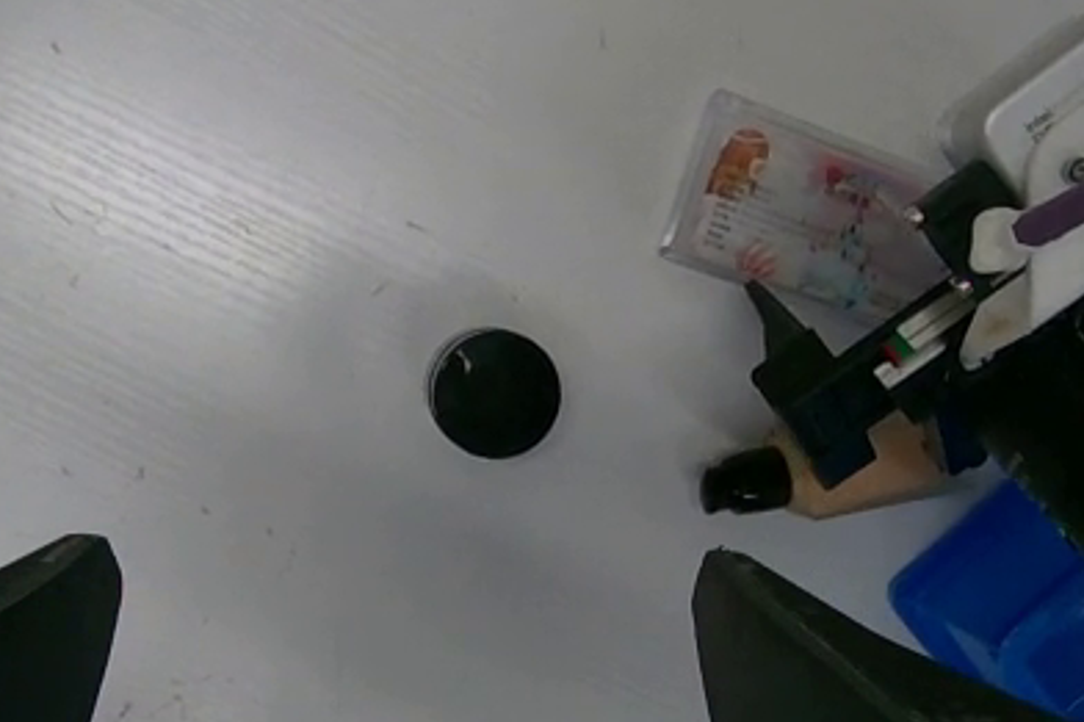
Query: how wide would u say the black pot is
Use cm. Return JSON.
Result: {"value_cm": 4.6}
